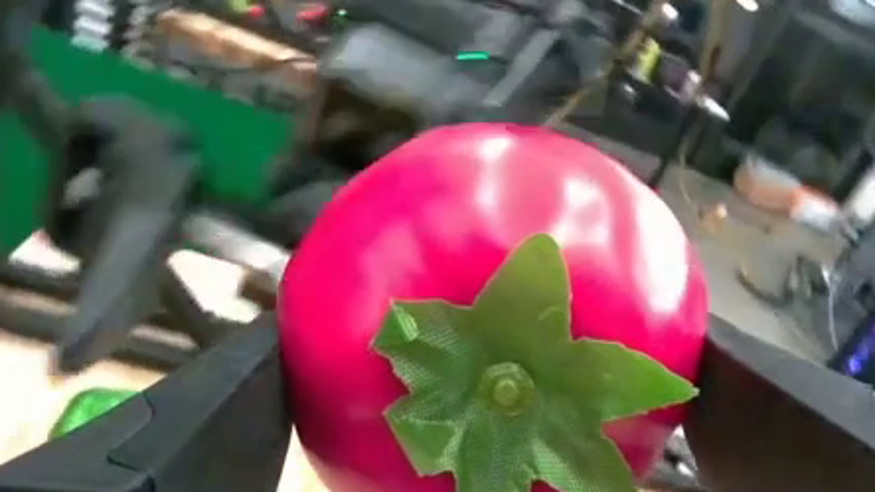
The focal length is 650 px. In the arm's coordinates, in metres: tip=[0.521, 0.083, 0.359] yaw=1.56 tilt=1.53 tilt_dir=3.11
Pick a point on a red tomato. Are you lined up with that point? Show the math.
Red tomato: at (488, 182)
Where the gripper would land if lowered straight down: (502, 346)
Error right in the image ≈ -0.015 m
Error up in the image ≈ -0.010 m, after correcting for the viewing angle (in raw pixels, the point is above the landing spot)
Image right, in the arm's axes = (cos(yaw), sin(yaw)) = (cos(1.56), sin(1.56)) = (0.011, 1.000)
Image up, in the arm's axes = (-sin(yaw), cos(yaw)) = (-1.000, 0.011)
Move = error right × image right + error up × image up = -0.015 × (0.011, 1.000) + (-0.010) × (-1.000, 0.011) = (0.010, -0.015) m
Target = tip + move = (0.521, 0.083) + (0.010, -0.015) = (0.531, 0.068) m
Length of the move = √(0.010² + (-0.015)²) = 0.018 m
Lined up (within 0.02 m)? 0.018 < 0.02, so yes
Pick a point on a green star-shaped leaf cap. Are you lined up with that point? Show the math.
Green star-shaped leaf cap: at (518, 388)
Where the gripper would land if lowered straight down: (502, 346)
Error right in the image ≈ -0.004 m
Error up in the image ≈ -0.025 m
Image right, in the arm's axes = (cos(yaw), sin(yaw)) = (cos(1.56), sin(1.56)) = (0.011, 1.000)
Image up, in the arm's axes = (-sin(yaw), cos(yaw)) = (-1.000, 0.011)
Move = error right × image right + error up × image up = -0.004 × (0.011, 1.000) + (-0.025) × (-1.000, 0.011) = (0.025, -0.004) m
Target = tip + move = (0.521, 0.083) + (0.025, -0.004) = (0.546, 0.079) m
Length of the move = √(0.025² + (-0.004)²) = 0.025 m
Lined up (within 0.02 m)? 0.025 ≥ 0.02, so no
